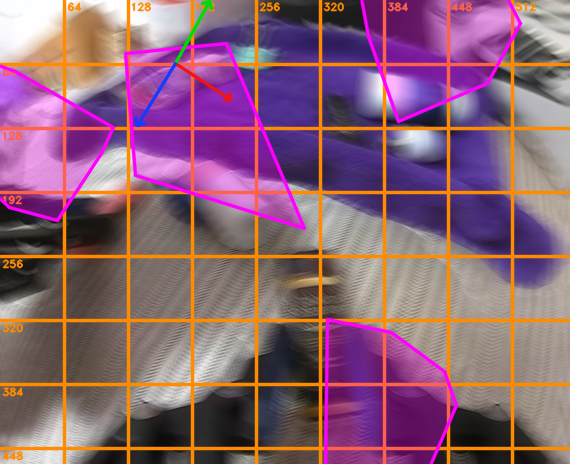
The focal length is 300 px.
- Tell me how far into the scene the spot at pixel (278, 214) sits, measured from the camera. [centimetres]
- roughly 16.3 cm
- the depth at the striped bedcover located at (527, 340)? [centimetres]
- roughly 10.5 cm
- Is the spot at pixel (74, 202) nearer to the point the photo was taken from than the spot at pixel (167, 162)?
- yes
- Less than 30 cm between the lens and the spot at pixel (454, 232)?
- yes
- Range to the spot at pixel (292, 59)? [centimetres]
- roughly 28.5 cm
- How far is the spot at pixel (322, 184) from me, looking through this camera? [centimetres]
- roughly 16.0 cm
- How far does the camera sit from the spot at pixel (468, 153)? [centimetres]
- roughly 15.2 cm
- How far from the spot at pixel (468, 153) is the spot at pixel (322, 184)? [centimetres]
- roughly 9.5 cm
